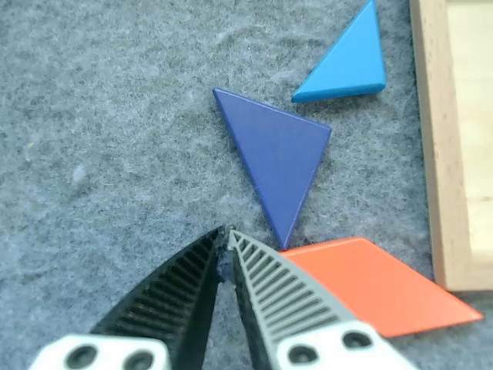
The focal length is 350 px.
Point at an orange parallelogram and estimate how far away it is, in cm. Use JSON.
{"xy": [389, 296], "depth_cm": 11.9}
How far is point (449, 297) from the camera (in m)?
0.117
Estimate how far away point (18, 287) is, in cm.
14.1
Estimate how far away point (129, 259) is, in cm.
13.8
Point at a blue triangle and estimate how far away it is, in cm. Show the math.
Pixel: (281, 144)
Endpoints: (247, 169), (329, 133)
Size in the image = √((329 - 247)² + (169 - 133)²) = 90 px
Physical size ≈ 3.2 cm
Distance = focal length · physical size / size in the image = 350 · 3.2 / 90 = 12.4 cm
